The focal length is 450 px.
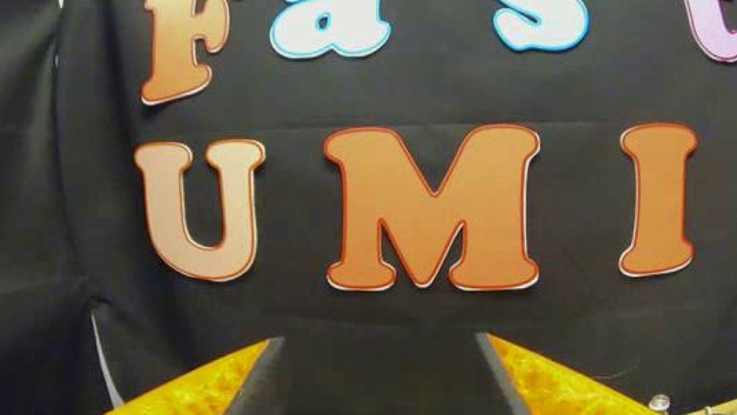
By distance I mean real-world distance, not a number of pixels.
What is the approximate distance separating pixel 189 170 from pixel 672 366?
2.975 ft

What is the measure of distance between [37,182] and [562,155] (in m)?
0.927

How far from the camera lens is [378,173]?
0.608 m

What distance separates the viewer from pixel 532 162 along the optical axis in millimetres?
572

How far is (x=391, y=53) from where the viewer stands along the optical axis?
604 mm

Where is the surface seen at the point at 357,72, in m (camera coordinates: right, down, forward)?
(-0.017, -0.223, 0.614)

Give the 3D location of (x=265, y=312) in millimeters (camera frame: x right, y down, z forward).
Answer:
(-166, 195, 682)

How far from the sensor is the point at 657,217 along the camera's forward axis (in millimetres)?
547

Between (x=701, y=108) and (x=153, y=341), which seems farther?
(x=153, y=341)

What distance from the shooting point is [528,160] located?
0.566 metres

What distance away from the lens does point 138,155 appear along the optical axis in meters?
0.685

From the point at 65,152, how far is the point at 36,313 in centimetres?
36.6

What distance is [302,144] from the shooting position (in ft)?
2.087

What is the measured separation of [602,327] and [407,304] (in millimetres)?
310

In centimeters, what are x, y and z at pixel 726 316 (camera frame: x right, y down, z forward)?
(61.8, 24.6, 56.2)

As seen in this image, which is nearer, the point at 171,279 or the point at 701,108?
the point at 701,108

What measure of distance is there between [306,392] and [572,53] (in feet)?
2.428

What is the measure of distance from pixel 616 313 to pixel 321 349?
46.5 centimetres

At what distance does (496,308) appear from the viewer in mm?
614

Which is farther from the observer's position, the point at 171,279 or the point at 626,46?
the point at 171,279

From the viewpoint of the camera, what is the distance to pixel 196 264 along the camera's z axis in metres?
0.696
